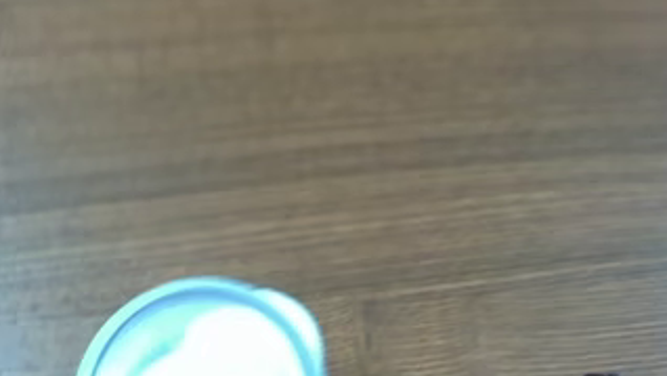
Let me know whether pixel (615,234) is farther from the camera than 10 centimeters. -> Yep
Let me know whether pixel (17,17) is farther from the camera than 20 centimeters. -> Yep
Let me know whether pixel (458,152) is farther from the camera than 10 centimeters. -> Yep
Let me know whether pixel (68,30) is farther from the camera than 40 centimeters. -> Nope
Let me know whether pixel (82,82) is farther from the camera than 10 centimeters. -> Yep
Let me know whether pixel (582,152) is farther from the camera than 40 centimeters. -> Nope
